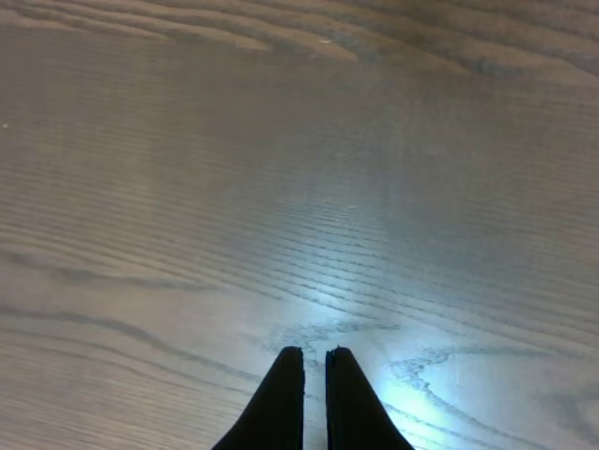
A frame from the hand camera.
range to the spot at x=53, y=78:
13 in.
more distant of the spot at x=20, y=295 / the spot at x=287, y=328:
The spot at x=20, y=295.
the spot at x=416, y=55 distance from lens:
10 in.
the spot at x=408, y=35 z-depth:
10 in.
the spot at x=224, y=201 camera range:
12 in.
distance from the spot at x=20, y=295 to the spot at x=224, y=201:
9 in.
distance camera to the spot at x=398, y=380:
12 in.
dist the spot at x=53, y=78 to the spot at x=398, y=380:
14 in.
